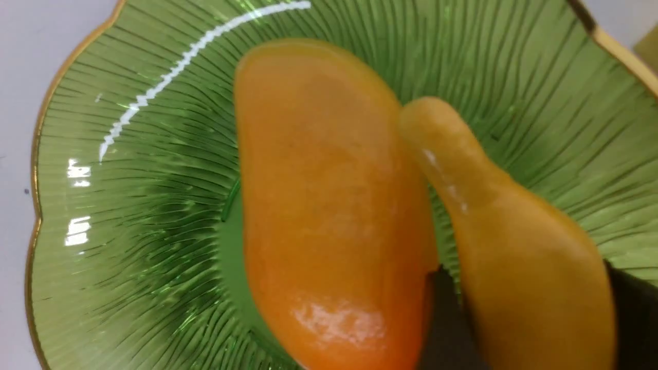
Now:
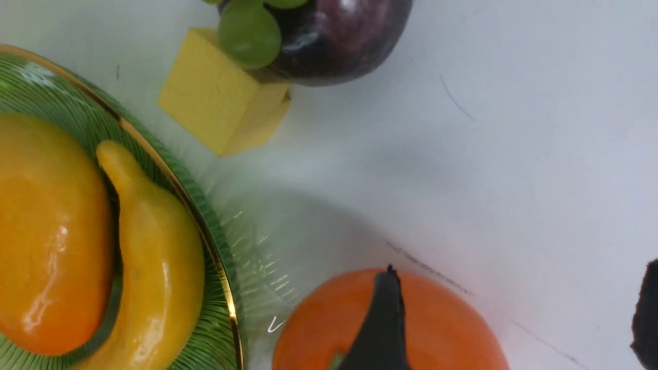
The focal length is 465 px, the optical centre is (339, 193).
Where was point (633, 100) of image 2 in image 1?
out of view
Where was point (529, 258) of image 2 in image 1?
out of view
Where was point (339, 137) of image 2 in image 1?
out of view
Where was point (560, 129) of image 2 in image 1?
out of view
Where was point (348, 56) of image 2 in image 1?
out of view
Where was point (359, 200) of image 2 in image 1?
out of view
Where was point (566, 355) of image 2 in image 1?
out of view
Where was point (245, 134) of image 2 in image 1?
out of view
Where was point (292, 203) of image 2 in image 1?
out of view
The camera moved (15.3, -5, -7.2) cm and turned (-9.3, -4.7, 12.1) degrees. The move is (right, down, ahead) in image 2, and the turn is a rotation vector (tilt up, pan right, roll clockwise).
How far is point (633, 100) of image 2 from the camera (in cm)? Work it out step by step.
In image 1: out of view, so can't triangulate
Estimated depth ≈ 15.3 cm
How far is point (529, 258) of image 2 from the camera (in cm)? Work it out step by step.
In image 1: out of view, so can't triangulate
Estimated depth ≈ 18.1 cm
